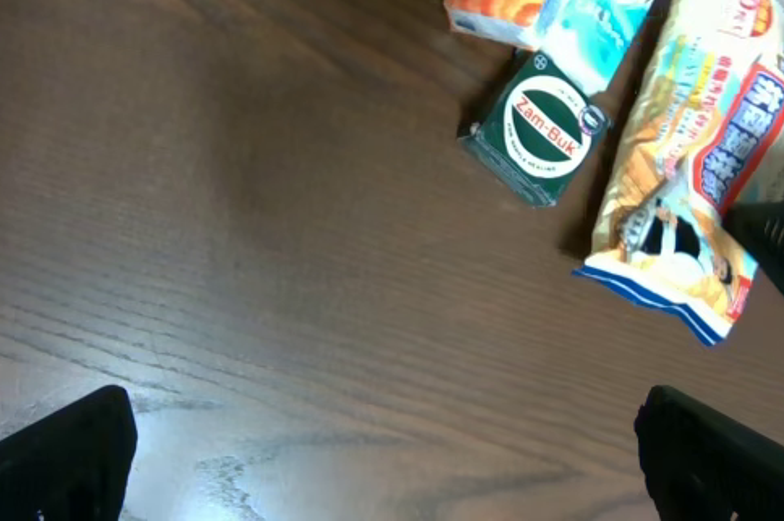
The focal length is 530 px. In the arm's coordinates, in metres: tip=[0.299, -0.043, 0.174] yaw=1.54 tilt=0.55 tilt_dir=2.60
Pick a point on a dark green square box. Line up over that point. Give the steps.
Dark green square box: pixel (533, 138)
Going straight down, the gripper lands at: (274, 301)
Offset right in the picture ≈ 0.133 m
Offset up in the picture ≈ 0.089 m
Picture right, in the arm's axes = (cos(yaw), sin(yaw)) = (cos(1.54), sin(1.54)) = (0.031, 1.000)
Picture up, in the arm's axes = (-sin(yaw), cos(yaw)) = (-1.000, 0.031)
Move = offset right × picture right + offset up × picture up = 0.133 × (0.031, 1.000) + 0.089 × (-1.000, 0.031) = (-0.085, 0.136) m
Target = tip + move = (0.299, -0.043) + (-0.085, 0.136) = (0.214, 0.093) m
Length of the move = √((-0.085)² + 0.136²) = 0.160 m
Lined up before moving (within 0.02 m)? 0.160 ≥ 0.02, so no
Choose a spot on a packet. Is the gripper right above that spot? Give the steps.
Packet: pixel (718, 125)
Going straight down, the gripper lands at: (274, 301)
Offset right in the picture ≈ 0.245 m
Offset up in the picture ≈ 0.102 m
Picture right, in the arm's axes = (cos(yaw), sin(yaw)) = (cos(1.54), sin(1.54)) = (0.031, 1.000)
Picture up, in the arm's axes = (-sin(yaw), cos(yaw)) = (-1.000, 0.031)
Move = offset right × picture right + offset up × picture up = 0.245 × (0.031, 1.000) + 0.102 × (-1.000, 0.031) = (-0.094, 0.248) m
Target = tip + move = (0.299, -0.043) + (-0.094, 0.248) = (0.205, 0.205) m
Length of the move = √((-0.094)² + 0.248²) = 0.265 m
Lined up (within 0.02 m)? 0.265 ≥ 0.02, so no
